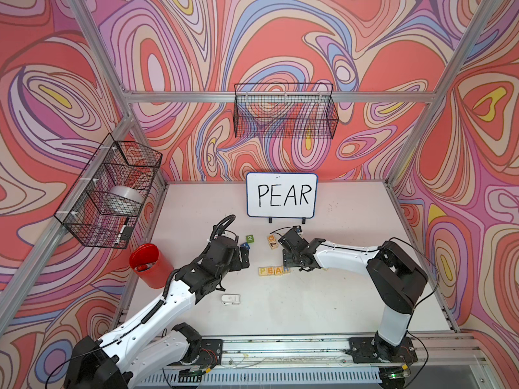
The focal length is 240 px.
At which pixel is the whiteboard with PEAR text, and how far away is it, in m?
(270, 194), 1.019 m
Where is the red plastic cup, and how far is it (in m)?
(150, 265), 0.847 m
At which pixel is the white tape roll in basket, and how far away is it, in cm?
(130, 201), 71.5 cm
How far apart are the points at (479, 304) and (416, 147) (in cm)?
65.1
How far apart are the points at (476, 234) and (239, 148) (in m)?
0.94
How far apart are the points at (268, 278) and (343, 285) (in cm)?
28.4
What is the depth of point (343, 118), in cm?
101.4
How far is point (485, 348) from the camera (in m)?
0.74
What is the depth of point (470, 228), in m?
0.78
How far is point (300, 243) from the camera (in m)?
0.74
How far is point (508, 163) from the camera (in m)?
0.65
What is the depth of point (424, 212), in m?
1.00
